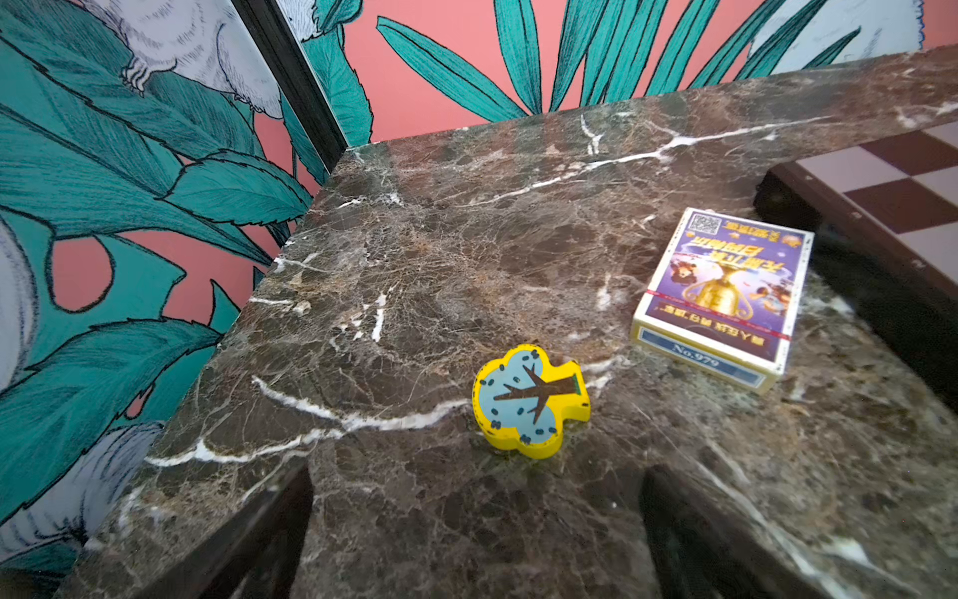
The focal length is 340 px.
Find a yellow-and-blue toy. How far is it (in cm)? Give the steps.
Pixel: (530, 394)
Edge pixels: (482, 430), (581, 374)
Apparent span = √((581 − 482)² + (430 − 374)²) = 114 px
Real span ≈ 5.3 cm
Depth = focal length × real span / apparent span = 340 × 5.3 / 114 = 15.8 cm
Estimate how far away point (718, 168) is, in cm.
24.4
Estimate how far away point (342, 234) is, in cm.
31.3
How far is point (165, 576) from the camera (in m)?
0.060
